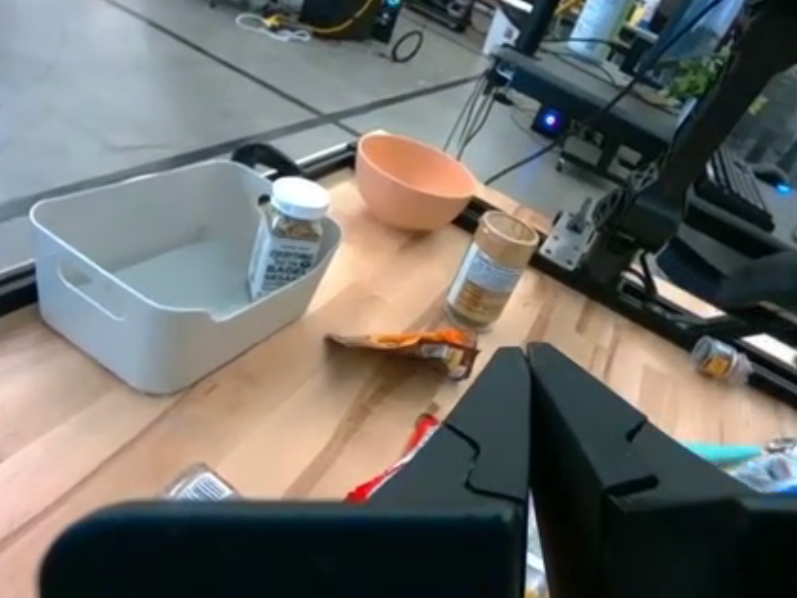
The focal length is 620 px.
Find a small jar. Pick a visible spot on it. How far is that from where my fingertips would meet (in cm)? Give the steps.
Where the fingertips would meet: pixel (522, 370), depth ≈ 11.0 cm
Small jar: pixel (281, 260), depth ≈ 49.1 cm
Forward = object depth - fingertip depth = 49.1 - 11.0 = 38.1 cm
Right of the fingertips ≈ -15.8 cm
Down from the fingertips ≈ -2.2 cm
Distance = sqrt(forward^2 + right^2 + down^2) = sqrt(38.1^2 + (-15.8)^2 + (-2.2)^2) = 41.3 cm
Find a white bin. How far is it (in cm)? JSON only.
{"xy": [142, 239], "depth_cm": 49.5}
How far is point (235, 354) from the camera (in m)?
0.46
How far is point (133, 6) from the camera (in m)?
3.60
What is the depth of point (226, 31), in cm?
387.9
